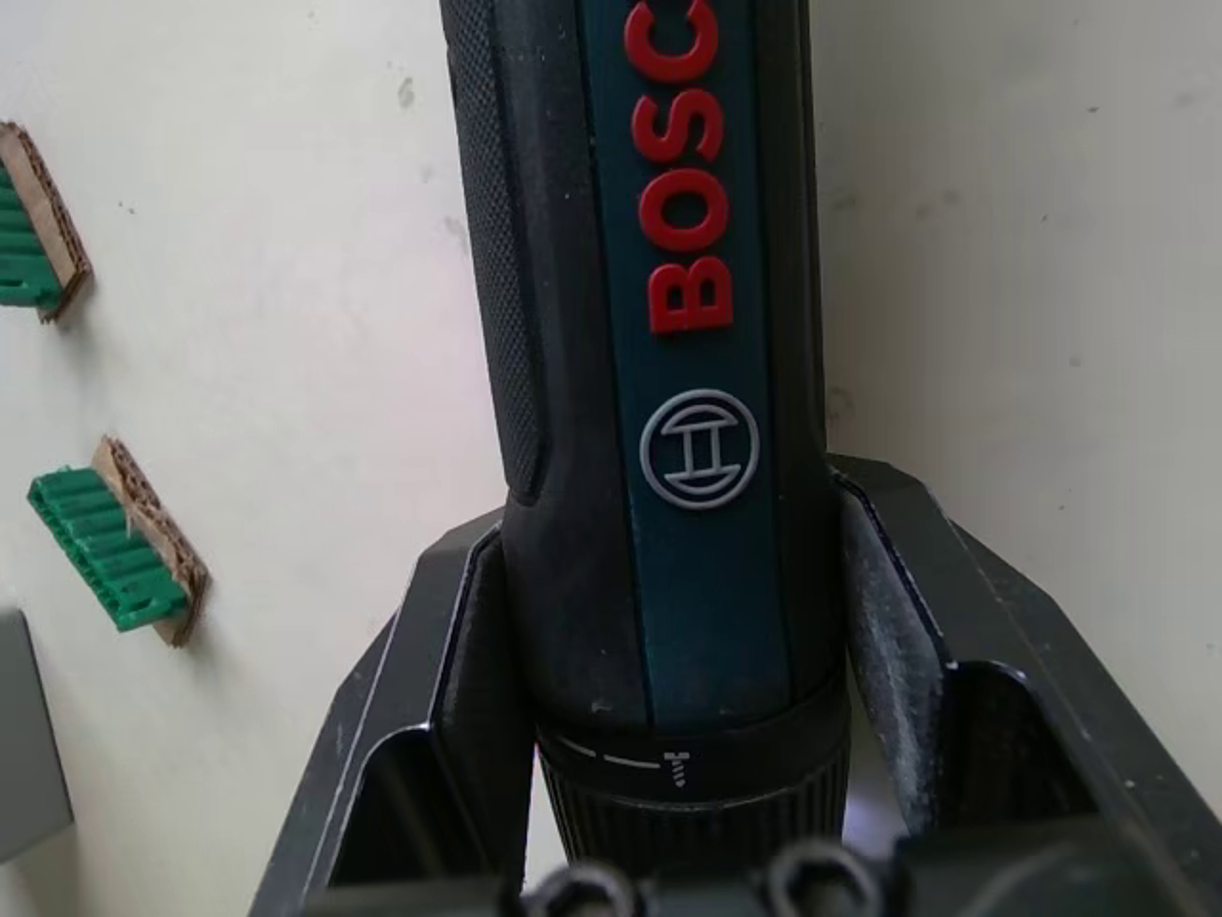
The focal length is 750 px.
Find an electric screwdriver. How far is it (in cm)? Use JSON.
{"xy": [638, 142], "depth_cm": 6.3}
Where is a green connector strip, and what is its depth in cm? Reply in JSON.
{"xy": [128, 577], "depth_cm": 17.4}
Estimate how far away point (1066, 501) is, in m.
0.09
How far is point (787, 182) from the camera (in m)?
0.07
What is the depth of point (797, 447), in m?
0.07
